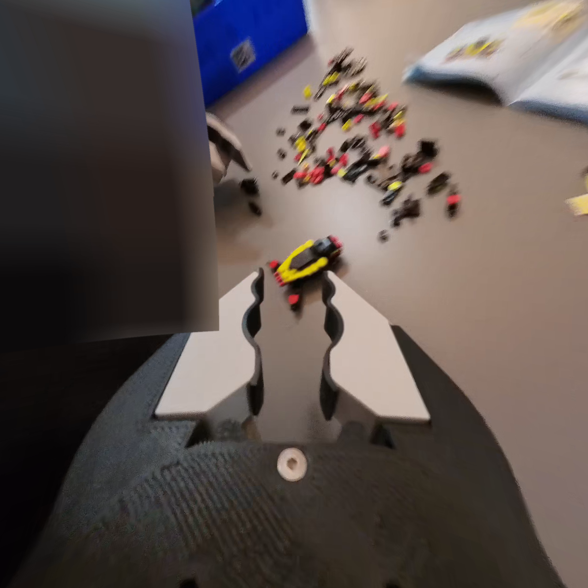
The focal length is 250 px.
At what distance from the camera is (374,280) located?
20.6cm

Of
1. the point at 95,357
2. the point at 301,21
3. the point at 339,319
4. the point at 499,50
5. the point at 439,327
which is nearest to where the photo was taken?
the point at 339,319

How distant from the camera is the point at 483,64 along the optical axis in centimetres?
23.3

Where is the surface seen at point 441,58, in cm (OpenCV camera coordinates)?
(15.9, -25.5, 26.6)

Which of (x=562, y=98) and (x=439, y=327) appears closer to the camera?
(x=439, y=327)

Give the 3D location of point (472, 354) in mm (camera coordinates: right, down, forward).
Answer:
(116, 39, 160)

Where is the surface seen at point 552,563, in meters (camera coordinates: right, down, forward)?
(0.121, 0.126, 0.115)

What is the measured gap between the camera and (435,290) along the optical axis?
18.5cm

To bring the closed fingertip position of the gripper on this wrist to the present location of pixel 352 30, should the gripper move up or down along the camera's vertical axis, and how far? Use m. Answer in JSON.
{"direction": "up", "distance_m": 0.404}

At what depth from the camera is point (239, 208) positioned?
315mm

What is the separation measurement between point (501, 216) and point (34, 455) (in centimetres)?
36.9

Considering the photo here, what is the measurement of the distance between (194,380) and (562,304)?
0.698ft

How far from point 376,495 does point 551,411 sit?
15.8 centimetres

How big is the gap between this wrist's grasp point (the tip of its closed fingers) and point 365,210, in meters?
0.130

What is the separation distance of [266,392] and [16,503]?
6.52 inches

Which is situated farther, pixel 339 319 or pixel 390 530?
pixel 339 319

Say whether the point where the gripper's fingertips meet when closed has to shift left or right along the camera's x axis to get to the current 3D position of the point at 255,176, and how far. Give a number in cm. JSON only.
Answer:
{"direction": "left", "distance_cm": 5.2}

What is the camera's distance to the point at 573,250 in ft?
0.534

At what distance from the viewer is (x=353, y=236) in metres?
0.232

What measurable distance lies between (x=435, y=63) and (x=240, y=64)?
0.348 metres

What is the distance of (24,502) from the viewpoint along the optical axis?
15.6 cm

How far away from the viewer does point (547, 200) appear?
0.594 feet

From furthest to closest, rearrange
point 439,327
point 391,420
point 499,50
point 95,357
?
point 499,50, point 95,357, point 439,327, point 391,420

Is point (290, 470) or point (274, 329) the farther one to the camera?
point (274, 329)

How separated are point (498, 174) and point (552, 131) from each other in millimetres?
54

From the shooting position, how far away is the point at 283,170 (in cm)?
31.2

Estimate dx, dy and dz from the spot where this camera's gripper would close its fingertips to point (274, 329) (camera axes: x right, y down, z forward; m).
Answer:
(-0.018, 0.047, 0.070)
